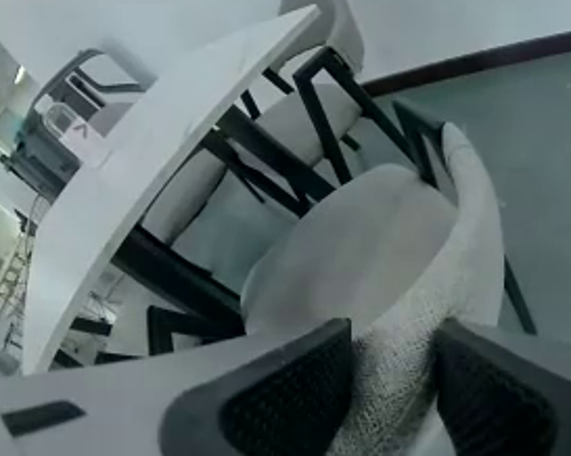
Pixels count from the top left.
Tell me the distance from the camera to pixel (264, 30). I need it in m. No need to be exact.
Answer:
0.53
Is pixel (249, 170) nearer the camera than pixel (149, 5), or is it the reverse?
Answer:
pixel (249, 170)
At what distance from the camera does pixel (551, 126) appear? I need it in m. No need to be exact.
Answer:
0.78
is pixel (325, 266) behind pixel (235, 245) depth-wise
Answer yes or no.
Answer:
No
Are the camera and pixel (298, 103) separated by more than 2 meters? Answer yes or no.
Answer:
No
Estimate how far pixel (298, 103) lies from pixel (551, 126) in the physical scene. I need it in m. No need to be exact.
Answer:
0.89
What distance is there between pixel (325, 266) and pixel (264, 30)? I need it in m. No need to be exact.
Answer:
0.44
